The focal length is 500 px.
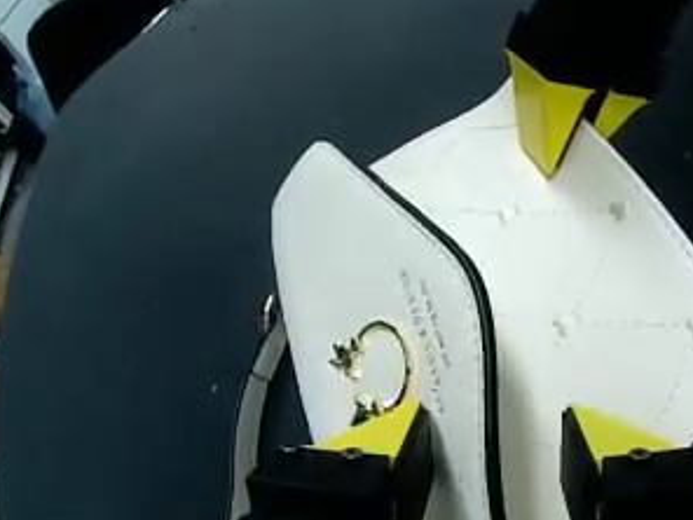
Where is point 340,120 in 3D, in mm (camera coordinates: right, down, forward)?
(-6, -83, 294)

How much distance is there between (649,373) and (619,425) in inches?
1.53

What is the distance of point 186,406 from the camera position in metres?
0.251

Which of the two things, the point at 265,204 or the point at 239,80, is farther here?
the point at 239,80

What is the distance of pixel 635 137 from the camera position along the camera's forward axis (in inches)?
7.70

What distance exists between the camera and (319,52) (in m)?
0.345

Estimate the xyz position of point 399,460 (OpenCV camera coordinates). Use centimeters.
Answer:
(0.9, 4.1, 9.6)

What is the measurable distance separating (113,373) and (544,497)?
0.895 ft

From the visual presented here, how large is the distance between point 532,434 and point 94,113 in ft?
1.923

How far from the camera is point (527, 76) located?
142 millimetres

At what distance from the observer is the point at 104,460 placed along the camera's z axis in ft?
0.879

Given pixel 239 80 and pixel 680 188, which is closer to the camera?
pixel 680 188

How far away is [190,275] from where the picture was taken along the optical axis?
0.966ft

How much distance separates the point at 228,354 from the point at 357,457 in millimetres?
170

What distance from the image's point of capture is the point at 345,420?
0.143 m

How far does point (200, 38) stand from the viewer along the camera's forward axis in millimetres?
474
